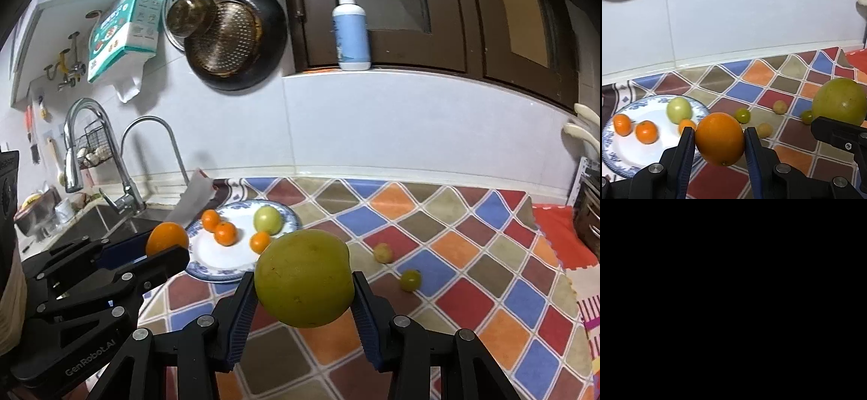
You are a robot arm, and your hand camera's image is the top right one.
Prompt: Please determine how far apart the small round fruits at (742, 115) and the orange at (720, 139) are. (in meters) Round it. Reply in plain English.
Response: The segment joining the small round fruits at (742, 115) and the orange at (720, 139) has a length of 0.24 meters.

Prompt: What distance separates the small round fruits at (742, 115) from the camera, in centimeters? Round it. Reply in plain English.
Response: Looking through the camera, the small round fruits at (742, 115) is about 34 centimeters away.

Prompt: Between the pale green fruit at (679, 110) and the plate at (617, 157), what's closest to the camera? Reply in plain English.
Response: Comparing the pale green fruit at (679, 110) and the plate at (617, 157), the smaller distance from the camera belongs to the plate.

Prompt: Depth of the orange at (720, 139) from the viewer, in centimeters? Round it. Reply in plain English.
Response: Looking through the camera, the orange at (720, 139) is about 10 centimeters away.

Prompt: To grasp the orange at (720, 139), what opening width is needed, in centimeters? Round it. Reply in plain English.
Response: The real width of the orange at (720, 139) is roughly 3 centimeters.

